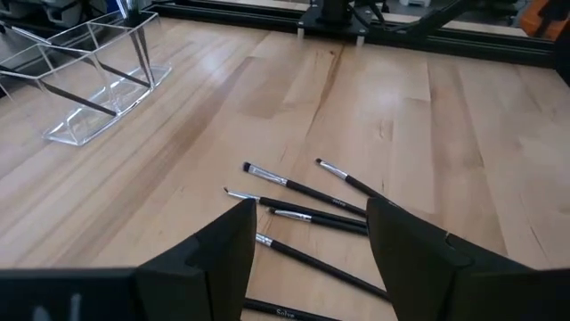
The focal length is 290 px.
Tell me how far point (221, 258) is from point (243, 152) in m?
0.231

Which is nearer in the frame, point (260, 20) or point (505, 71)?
point (505, 71)

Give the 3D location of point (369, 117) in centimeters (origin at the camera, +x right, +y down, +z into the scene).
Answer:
(9.8, -5.5, 34.4)

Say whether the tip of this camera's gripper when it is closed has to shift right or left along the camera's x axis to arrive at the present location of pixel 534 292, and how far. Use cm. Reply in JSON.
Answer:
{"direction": "right", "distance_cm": 2.7}

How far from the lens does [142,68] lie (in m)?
0.381

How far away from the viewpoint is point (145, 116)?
333 millimetres

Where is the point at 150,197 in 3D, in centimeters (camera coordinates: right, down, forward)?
(-11.8, 2.9, 24.8)

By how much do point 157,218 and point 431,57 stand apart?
46.5 centimetres

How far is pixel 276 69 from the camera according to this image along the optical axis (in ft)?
1.392

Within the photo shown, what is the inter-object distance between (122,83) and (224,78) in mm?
131

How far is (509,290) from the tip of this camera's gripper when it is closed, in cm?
6.8

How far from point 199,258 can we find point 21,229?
0.808ft

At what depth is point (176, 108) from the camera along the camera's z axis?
0.348 m

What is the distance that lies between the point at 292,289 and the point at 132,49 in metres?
0.362

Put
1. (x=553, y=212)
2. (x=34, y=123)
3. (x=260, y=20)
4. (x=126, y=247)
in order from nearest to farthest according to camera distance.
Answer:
(x=126, y=247) < (x=553, y=212) < (x=34, y=123) < (x=260, y=20)

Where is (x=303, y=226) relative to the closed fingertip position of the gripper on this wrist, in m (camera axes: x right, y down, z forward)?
(0.003, 0.031, 0.123)

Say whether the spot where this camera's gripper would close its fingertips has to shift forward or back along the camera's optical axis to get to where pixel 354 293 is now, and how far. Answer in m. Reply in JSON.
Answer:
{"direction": "forward", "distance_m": 0.086}

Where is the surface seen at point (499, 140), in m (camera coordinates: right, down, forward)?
(0.237, -0.026, 0.320)

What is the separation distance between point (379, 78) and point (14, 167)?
0.431 metres

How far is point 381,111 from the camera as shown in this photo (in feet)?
1.160

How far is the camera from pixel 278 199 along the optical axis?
25.2 cm

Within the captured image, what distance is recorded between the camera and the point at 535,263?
0.708ft

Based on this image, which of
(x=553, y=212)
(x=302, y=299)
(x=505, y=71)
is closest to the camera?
(x=302, y=299)

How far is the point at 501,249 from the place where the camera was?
223mm

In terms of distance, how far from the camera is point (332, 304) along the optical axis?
190 mm

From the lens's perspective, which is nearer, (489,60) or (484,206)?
(484,206)

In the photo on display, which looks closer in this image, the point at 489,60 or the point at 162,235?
the point at 162,235
